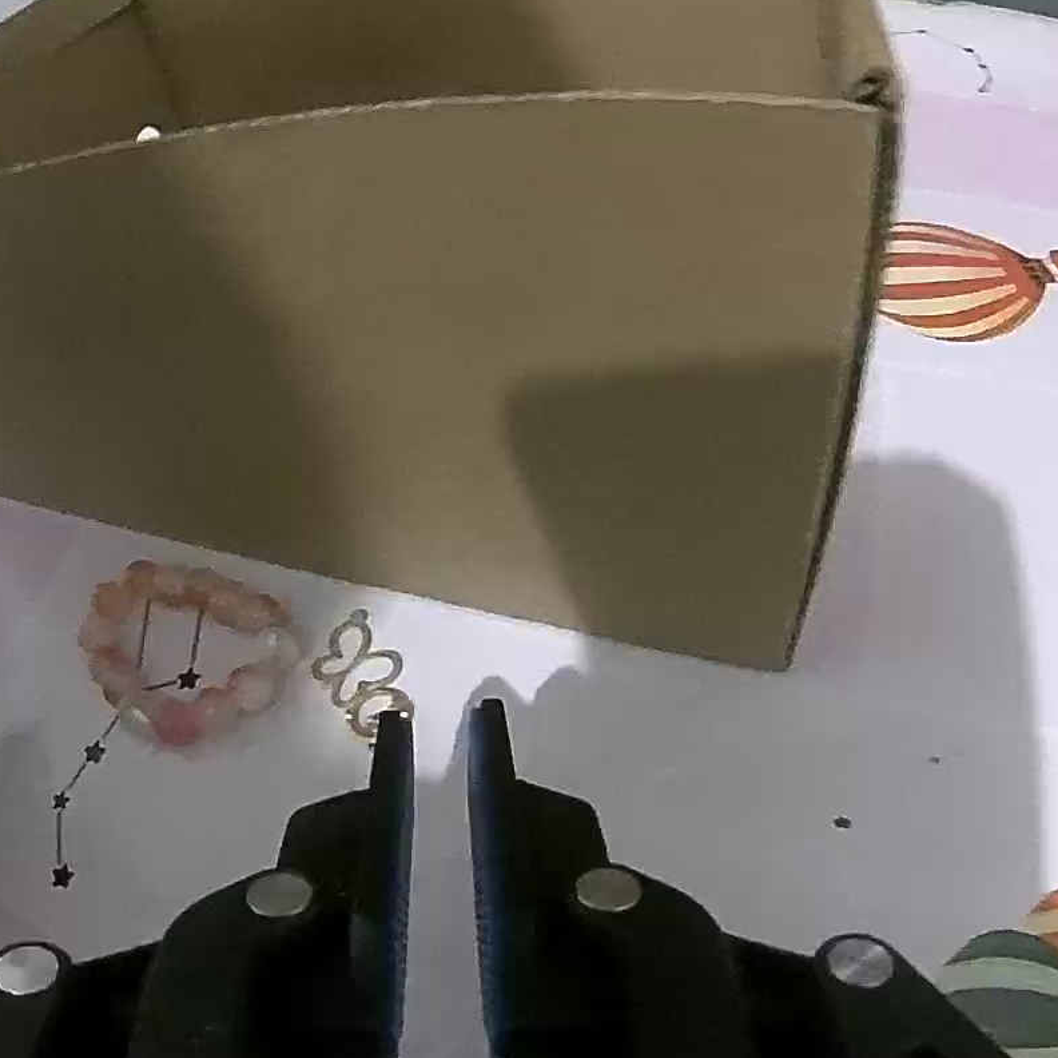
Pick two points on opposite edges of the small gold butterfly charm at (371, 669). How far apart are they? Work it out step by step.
Actual size ≈ 1.7 cm
Endpoints: (331, 698), (396, 652)
Apparent size = √((396 − 331)² + (698 − 652)²) = 80 px
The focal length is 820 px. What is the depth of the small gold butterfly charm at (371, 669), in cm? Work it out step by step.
Depth = focal length × actual size ÷ apparent size = 820 × 1.7 ÷ 80 = 17.4 cm
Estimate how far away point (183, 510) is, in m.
0.187
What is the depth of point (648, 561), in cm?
13.2
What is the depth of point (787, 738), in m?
0.137
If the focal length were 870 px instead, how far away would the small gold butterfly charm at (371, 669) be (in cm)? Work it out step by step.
Depth = focal length × actual size ÷ apparent size = 870 × 1.7 ÷ 80 = 18.5 cm
